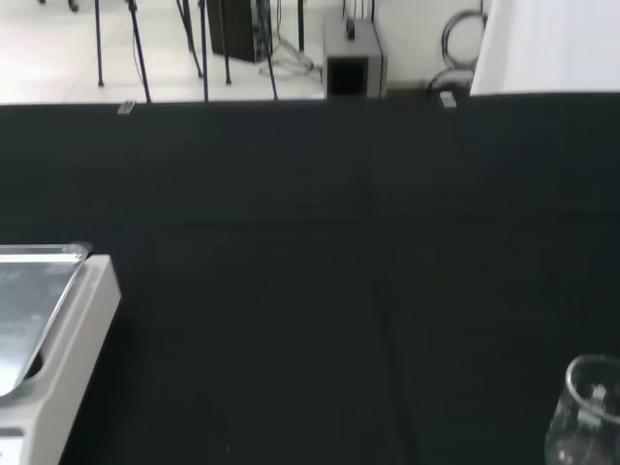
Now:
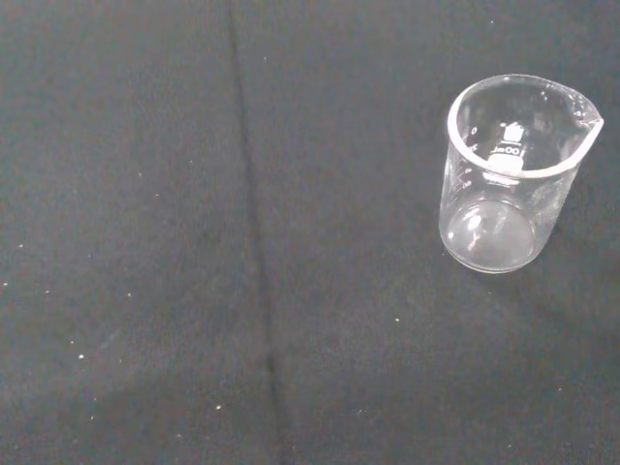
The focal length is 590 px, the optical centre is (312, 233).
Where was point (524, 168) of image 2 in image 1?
[606, 417]
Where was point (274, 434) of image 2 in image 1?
out of view
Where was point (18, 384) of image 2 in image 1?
out of view
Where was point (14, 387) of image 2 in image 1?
out of view
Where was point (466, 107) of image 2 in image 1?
[577, 371]
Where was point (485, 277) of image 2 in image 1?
out of view
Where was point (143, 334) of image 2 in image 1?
out of view
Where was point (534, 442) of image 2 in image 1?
out of view
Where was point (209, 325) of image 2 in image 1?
out of view
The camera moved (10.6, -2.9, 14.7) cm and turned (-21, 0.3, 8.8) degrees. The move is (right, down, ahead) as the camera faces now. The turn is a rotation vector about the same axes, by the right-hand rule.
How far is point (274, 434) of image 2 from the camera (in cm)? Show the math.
In image 1: out of view, so can't triangulate
Depth ≈ 25.0 cm
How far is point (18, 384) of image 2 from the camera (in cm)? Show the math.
In image 1: out of view, so can't triangulate
Depth ≈ 27.4 cm
